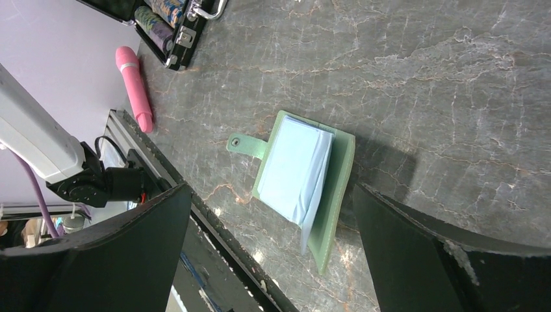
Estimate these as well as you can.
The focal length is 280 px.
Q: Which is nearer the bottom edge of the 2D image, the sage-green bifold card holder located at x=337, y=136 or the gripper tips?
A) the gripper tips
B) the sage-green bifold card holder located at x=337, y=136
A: A) the gripper tips
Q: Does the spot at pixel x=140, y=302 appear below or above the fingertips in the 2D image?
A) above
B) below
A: B) below
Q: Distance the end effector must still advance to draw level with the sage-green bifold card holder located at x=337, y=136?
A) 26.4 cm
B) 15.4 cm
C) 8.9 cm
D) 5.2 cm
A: C) 8.9 cm
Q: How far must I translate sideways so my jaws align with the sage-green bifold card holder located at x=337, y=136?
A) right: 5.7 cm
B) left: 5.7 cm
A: A) right: 5.7 cm
